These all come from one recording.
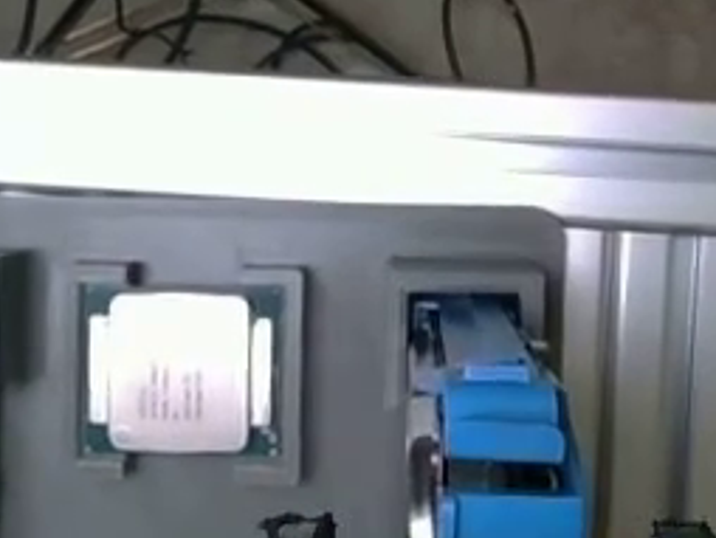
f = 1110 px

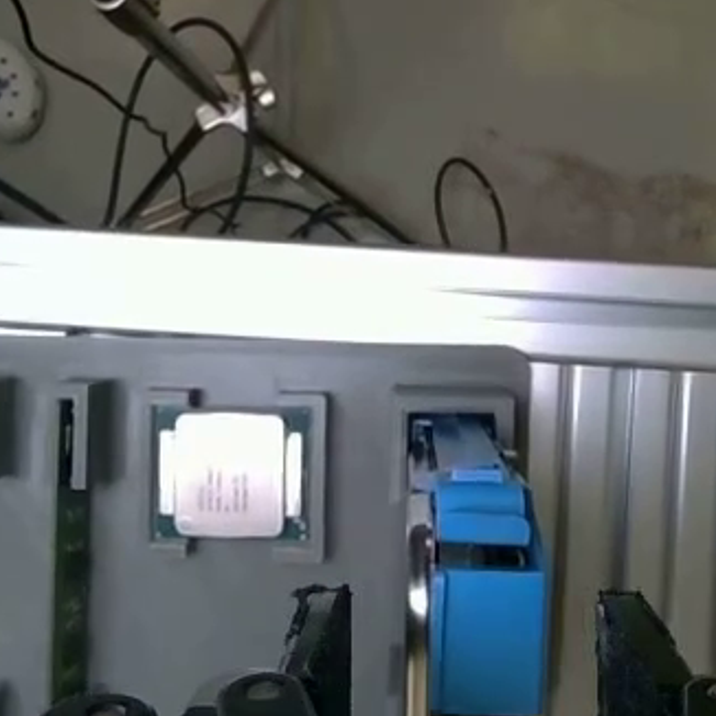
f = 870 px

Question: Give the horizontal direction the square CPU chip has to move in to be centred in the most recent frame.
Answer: right

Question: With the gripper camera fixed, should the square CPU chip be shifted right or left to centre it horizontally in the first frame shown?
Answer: right

